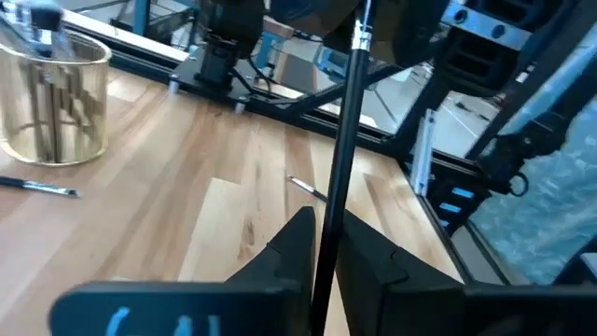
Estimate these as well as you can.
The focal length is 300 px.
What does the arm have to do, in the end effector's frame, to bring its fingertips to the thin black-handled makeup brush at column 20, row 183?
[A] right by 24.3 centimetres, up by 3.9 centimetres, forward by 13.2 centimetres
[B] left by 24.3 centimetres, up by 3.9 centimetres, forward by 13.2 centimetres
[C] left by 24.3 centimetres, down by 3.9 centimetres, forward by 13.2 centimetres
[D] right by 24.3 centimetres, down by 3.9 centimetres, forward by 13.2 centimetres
[C]
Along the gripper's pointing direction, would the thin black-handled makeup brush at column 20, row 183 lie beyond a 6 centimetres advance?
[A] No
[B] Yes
[B]
